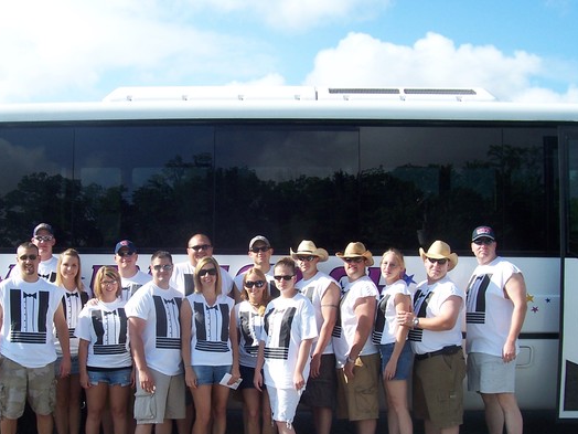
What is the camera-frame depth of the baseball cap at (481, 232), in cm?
622.0
